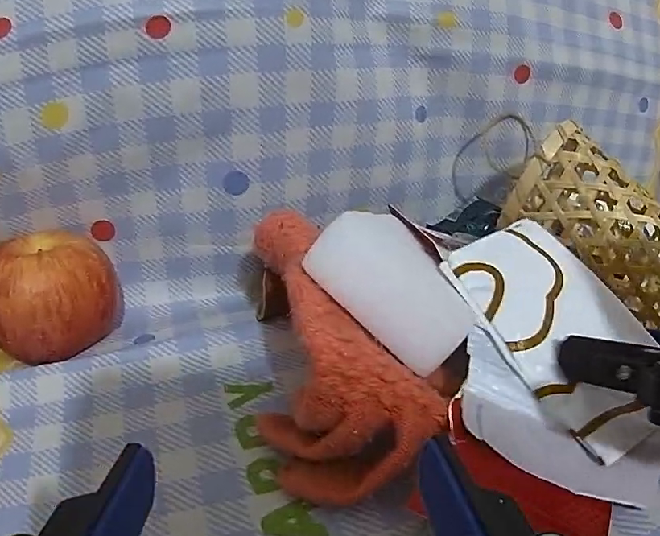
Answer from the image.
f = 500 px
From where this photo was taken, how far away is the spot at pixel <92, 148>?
24.1 cm

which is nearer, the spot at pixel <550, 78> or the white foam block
The white foam block

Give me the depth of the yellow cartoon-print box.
I can't find the yellow cartoon-print box in this picture.

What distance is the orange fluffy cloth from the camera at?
16.0 cm

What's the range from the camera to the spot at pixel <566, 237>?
26.9 cm

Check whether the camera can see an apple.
Yep

